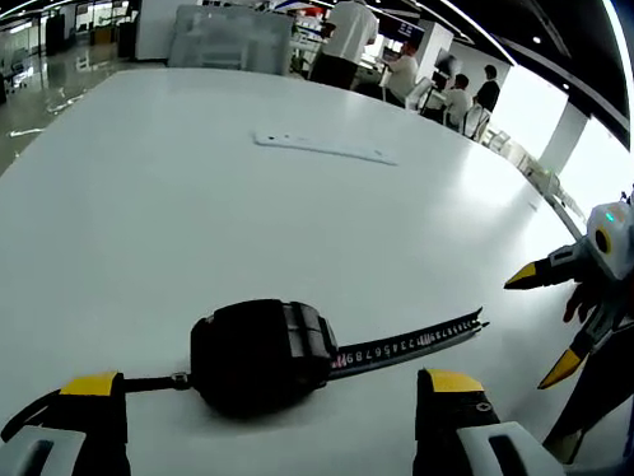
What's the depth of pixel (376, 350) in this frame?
about 8.3 inches
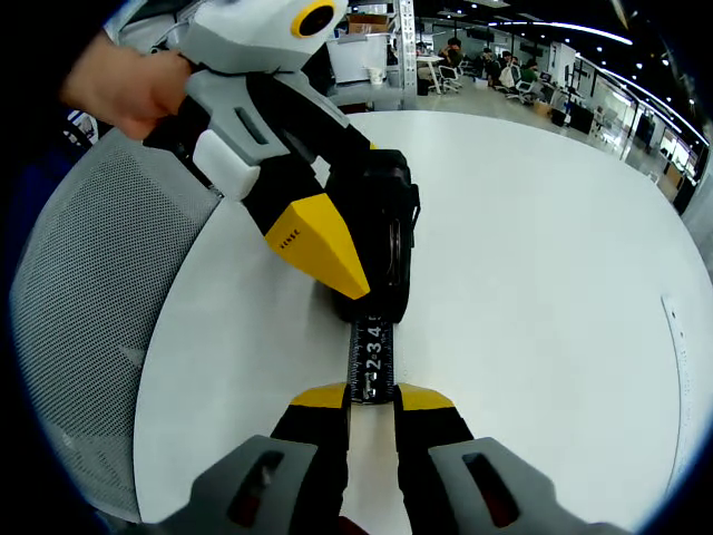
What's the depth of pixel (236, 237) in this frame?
about 8.5 inches
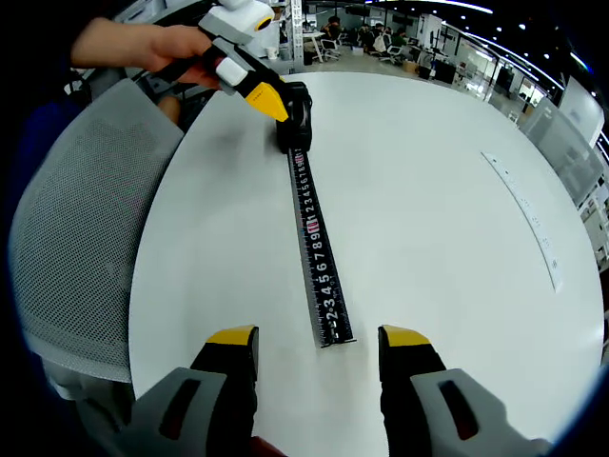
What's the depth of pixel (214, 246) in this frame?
about 7.4 inches
